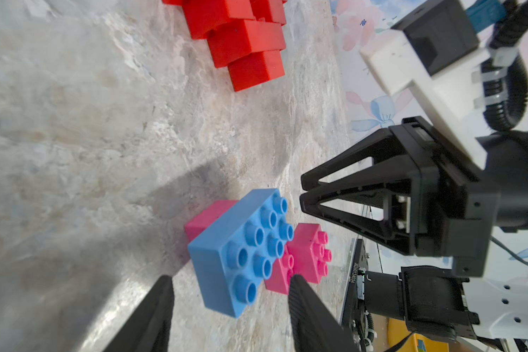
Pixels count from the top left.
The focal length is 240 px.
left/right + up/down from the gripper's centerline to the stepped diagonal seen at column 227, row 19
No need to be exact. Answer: Left by 0 centimeters, up by 9 centimeters
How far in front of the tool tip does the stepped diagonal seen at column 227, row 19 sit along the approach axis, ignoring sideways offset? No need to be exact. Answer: 9 centimeters
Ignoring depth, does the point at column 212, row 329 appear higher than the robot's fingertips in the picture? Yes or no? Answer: No
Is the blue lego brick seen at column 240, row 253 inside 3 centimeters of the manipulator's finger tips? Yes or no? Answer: Yes
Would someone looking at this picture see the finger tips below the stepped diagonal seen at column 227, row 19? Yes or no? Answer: Yes
